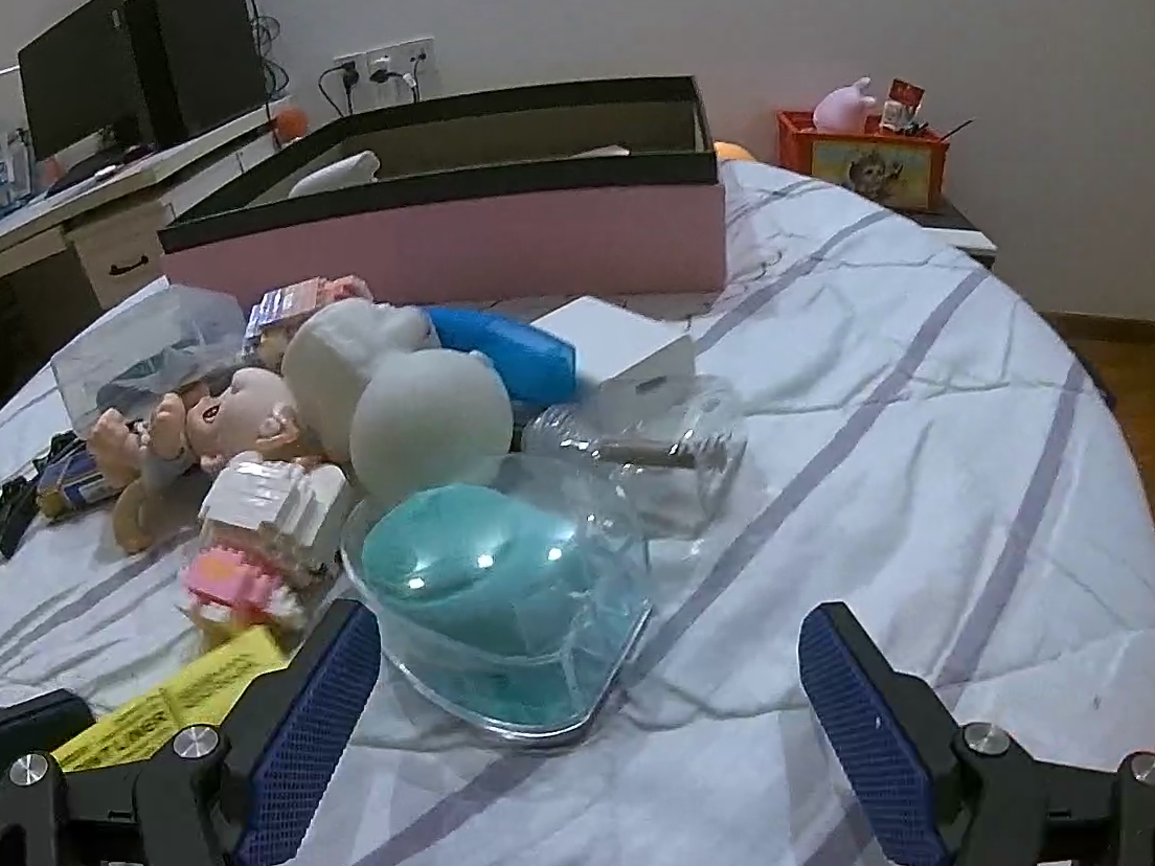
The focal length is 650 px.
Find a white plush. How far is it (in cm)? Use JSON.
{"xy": [432, 422], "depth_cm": 15.7}
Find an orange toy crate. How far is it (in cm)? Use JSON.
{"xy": [898, 172], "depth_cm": 107.1}
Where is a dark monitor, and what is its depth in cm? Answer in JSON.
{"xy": [95, 87], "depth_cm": 104.9}
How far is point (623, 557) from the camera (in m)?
0.129
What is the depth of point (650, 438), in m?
0.163
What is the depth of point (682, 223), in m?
0.241
